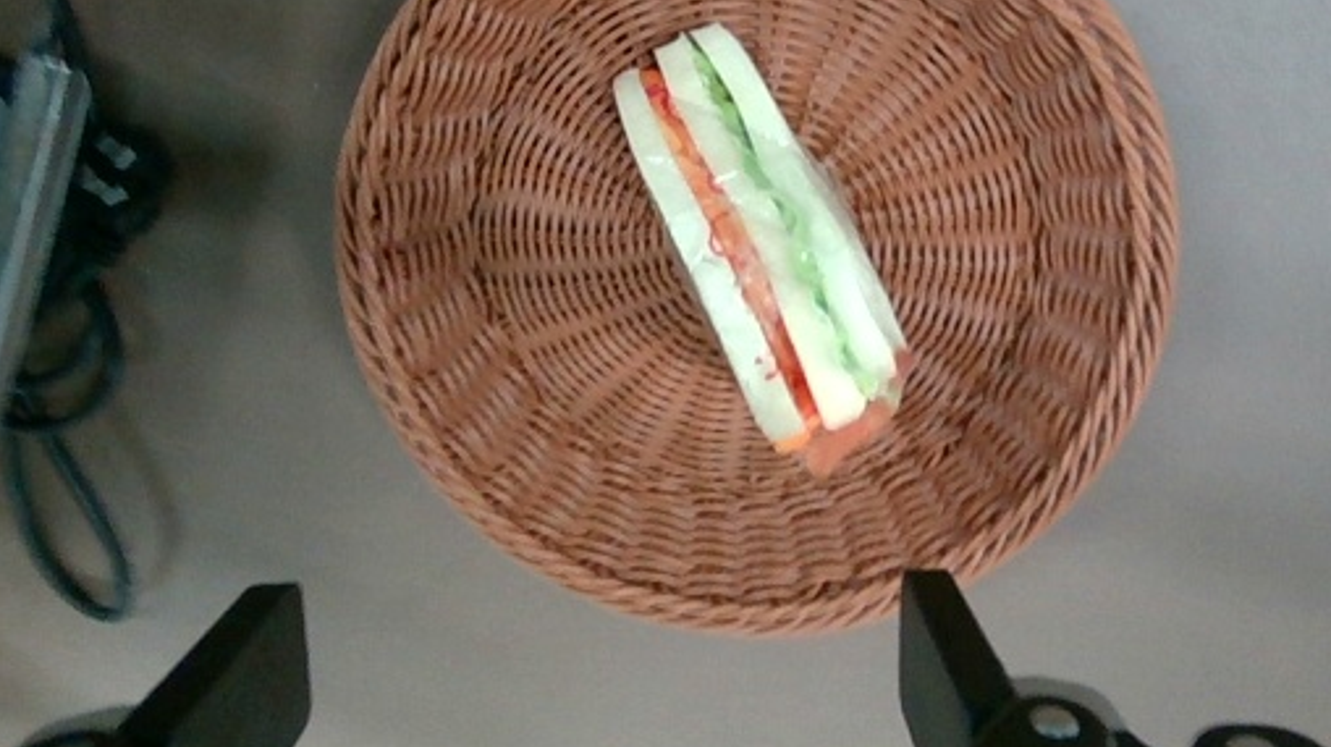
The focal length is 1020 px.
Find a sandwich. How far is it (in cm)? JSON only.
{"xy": [758, 252], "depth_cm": 31.1}
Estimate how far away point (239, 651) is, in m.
0.121
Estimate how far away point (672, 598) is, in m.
0.390
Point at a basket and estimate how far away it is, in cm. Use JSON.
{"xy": [496, 389], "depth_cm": 40.5}
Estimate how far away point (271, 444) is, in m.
0.437
